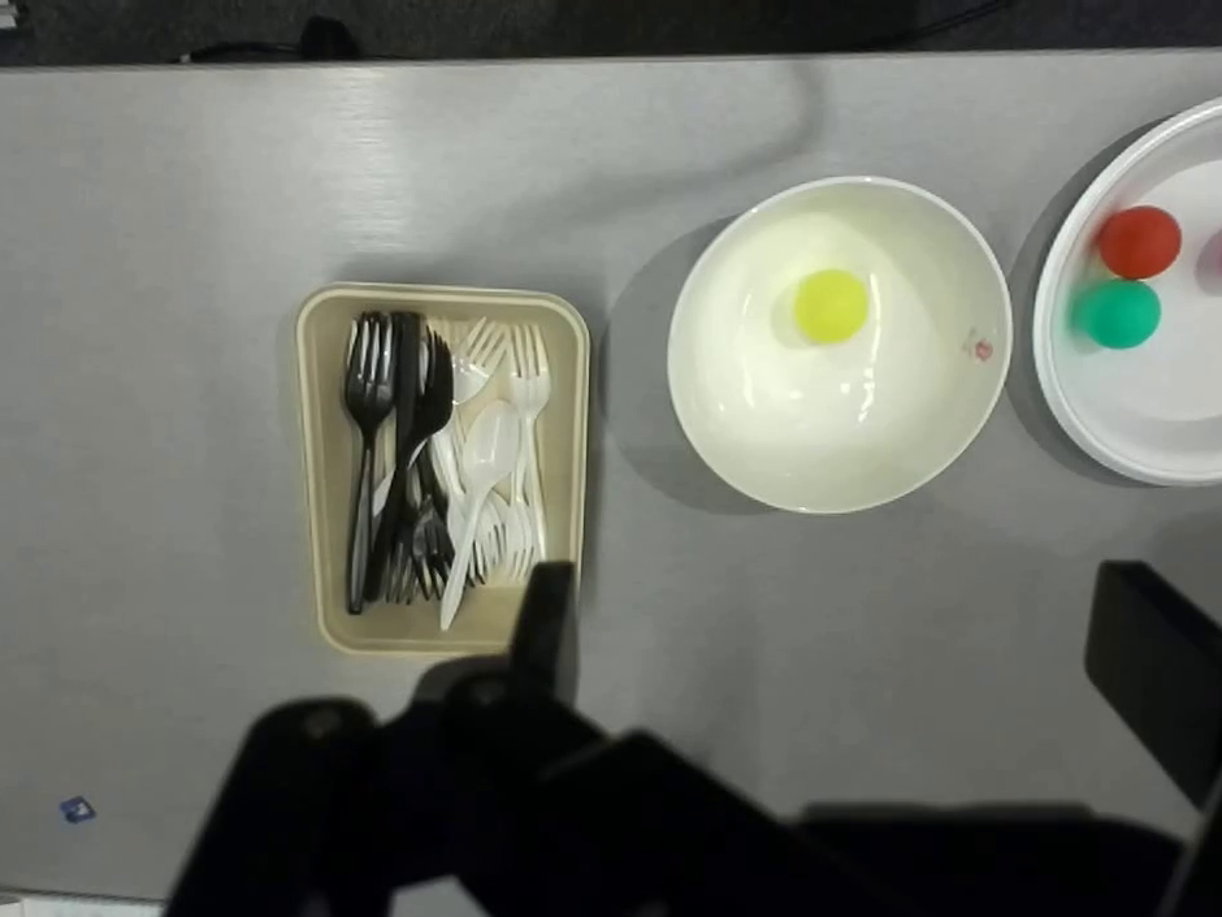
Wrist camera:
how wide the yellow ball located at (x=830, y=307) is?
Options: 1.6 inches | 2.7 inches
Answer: 1.6 inches
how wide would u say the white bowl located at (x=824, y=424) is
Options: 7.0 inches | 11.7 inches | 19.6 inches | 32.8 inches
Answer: 7.0 inches
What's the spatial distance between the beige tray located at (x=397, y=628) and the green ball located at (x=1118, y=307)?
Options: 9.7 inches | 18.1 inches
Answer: 18.1 inches
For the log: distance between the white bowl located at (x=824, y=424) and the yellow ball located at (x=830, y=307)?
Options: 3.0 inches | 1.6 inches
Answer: 3.0 inches
